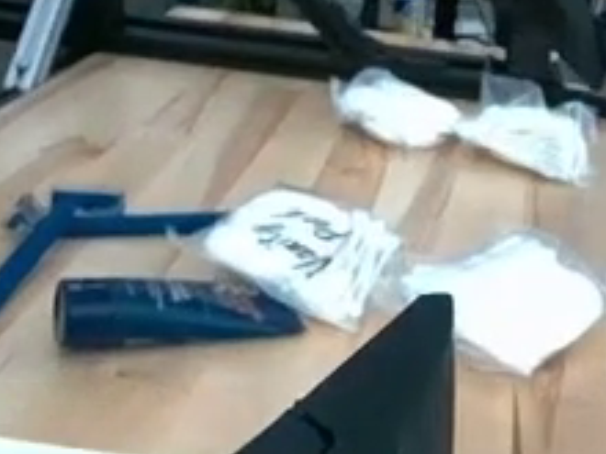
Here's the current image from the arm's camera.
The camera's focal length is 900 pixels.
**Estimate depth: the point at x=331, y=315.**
About 42.2cm.

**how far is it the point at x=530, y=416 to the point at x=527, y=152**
Roughly 27.4cm.

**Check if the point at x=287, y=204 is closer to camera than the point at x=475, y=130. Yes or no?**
Yes.

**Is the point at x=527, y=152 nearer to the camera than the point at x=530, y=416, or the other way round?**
Going with the point at x=530, y=416.

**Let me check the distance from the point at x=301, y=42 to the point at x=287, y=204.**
About 34.9cm.

